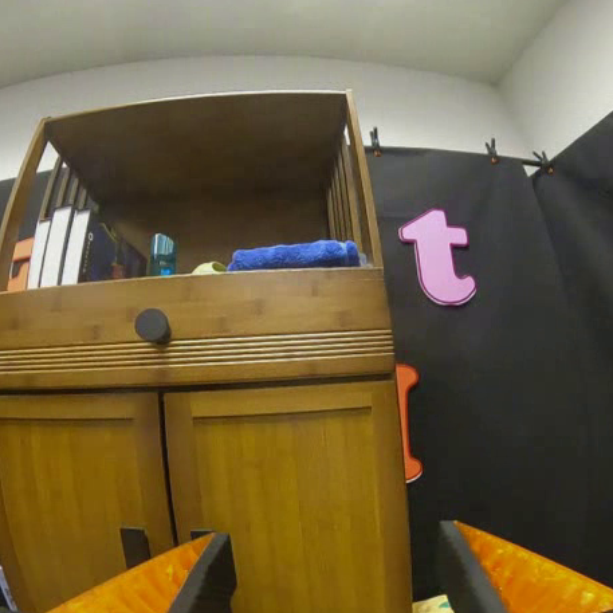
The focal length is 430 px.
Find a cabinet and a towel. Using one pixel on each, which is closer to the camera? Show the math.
Cabinet: pixel (193, 393), depth ≈ 48.6 cm
Towel: pixel (294, 254), depth ≈ 55.7 cm
Depths: 48.6 < 55.7
Closer: cabinet
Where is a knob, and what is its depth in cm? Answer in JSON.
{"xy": [152, 325], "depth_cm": 46.1}
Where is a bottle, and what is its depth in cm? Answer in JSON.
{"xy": [160, 254], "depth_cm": 78.9}
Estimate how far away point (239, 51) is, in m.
1.778
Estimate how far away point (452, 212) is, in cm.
102.9
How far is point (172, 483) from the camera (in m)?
0.468
